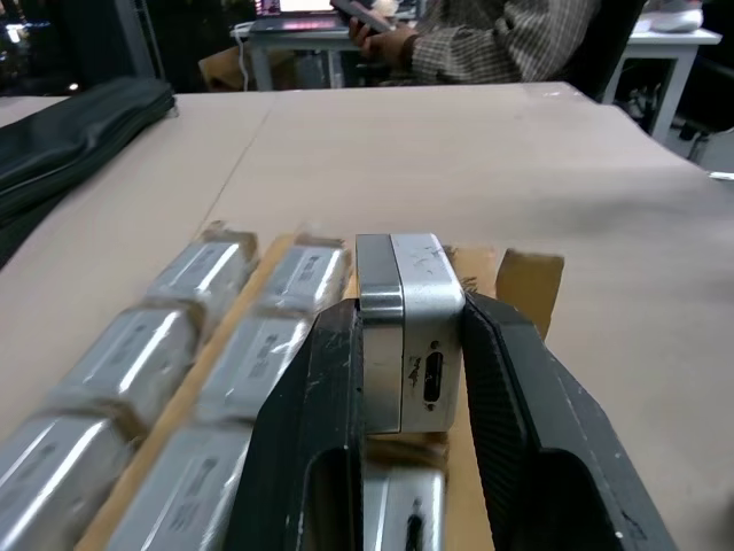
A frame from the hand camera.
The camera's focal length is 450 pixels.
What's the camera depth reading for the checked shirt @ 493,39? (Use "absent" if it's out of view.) approx. 84 cm
